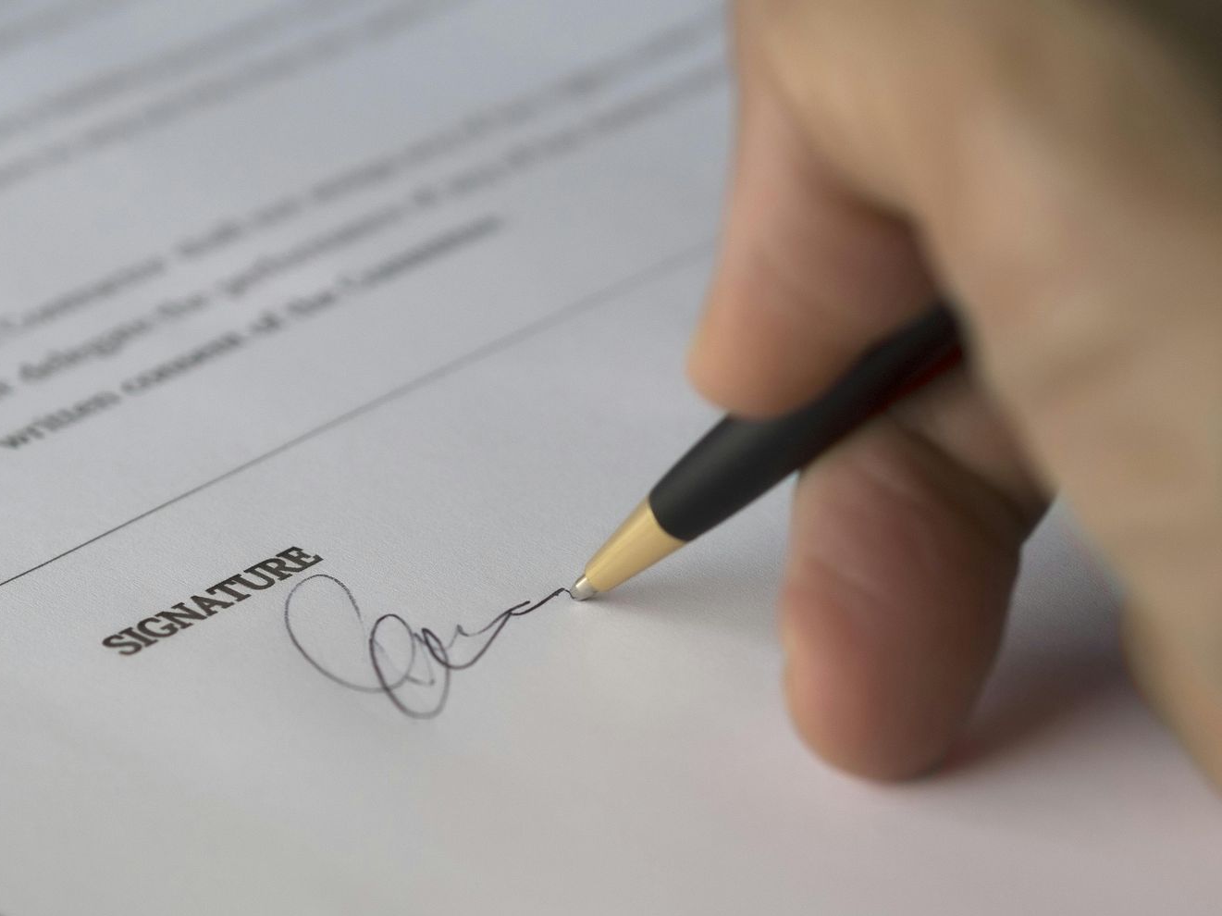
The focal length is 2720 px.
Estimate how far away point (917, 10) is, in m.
0.24
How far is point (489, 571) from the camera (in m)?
0.30
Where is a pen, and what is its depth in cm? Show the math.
Pixel: (769, 451)
Endpoints: (573, 587), (953, 324)
Apparent size = √((953 - 573)² + (587 - 324)²) = 462 px
Physical size ≈ 4.8 cm
Distance from the camera = focal length · physical size / apparent size = 2720 · 4.8 / 462 = 28.3 cm
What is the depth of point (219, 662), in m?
0.28
